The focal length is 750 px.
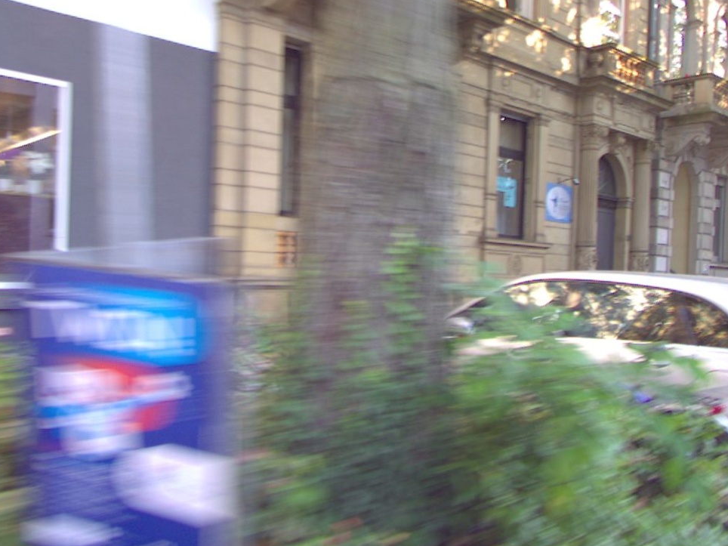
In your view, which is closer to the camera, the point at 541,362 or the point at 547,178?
the point at 541,362

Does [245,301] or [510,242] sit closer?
[245,301]

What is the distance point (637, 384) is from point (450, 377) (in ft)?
7.12

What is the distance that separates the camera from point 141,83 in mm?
2089

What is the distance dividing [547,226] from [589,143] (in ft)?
6.47

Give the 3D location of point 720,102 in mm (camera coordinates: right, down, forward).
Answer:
(7583, -3495, 16819)

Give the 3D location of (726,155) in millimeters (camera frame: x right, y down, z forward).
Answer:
(8502, -2641, 18535)

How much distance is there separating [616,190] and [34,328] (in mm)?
16142

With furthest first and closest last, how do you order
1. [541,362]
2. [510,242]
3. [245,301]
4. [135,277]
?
[510,242]
[541,362]
[135,277]
[245,301]

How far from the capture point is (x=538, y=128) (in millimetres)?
14287

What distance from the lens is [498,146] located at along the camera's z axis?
1333 cm

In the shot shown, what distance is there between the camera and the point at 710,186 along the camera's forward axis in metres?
18.8

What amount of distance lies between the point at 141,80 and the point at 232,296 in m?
0.65

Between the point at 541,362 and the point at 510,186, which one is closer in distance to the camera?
the point at 541,362

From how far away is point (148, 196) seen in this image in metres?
2.12

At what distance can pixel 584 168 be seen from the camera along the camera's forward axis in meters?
15.1

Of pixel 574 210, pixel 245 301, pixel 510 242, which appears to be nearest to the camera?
pixel 245 301

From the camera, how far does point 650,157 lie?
54.3 feet

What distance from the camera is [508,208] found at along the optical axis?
1477 centimetres

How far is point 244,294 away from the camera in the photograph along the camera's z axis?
1962 millimetres

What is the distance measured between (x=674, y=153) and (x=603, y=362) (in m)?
14.2

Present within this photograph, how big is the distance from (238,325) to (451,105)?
120cm

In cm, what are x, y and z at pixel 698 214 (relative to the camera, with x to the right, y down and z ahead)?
(794, -133, 1868)
